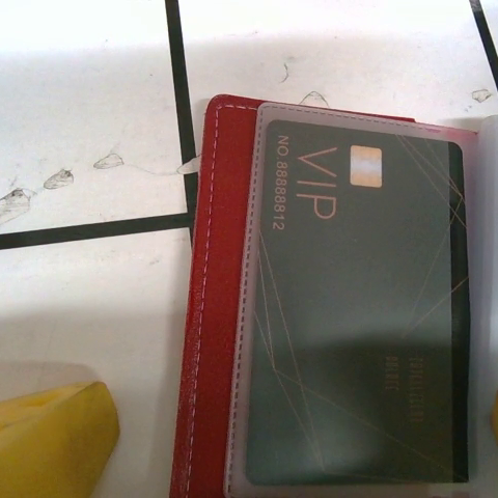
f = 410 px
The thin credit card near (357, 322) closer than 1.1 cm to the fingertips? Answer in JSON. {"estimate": false}
